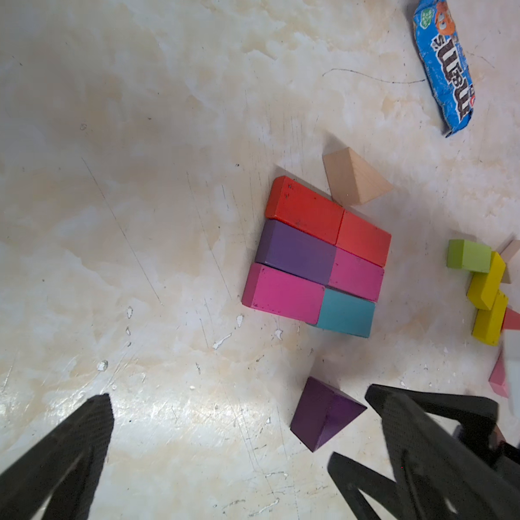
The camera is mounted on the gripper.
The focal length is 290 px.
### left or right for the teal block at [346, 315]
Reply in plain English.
Should be right.

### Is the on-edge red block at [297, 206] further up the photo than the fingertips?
Yes.

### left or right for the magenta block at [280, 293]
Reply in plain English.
Should be right.

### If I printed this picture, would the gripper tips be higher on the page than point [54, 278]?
No.

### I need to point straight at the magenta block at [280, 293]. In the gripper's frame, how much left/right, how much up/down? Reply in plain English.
It's 2.5 cm right and 3.0 cm down in the gripper's frame.

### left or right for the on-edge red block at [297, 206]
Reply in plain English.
Should be right.

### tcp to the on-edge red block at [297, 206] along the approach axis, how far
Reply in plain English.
13.6 cm along the approach axis.

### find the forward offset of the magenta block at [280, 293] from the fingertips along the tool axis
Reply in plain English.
That'd be 10.7 cm.

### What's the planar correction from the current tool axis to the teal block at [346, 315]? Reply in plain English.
The in-plane displacement from the gripper axis to the teal block at [346, 315] amounts to 8.2 cm right and 6.2 cm down.

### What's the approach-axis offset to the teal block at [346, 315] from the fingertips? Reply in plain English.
About 12.5 cm along the axis.

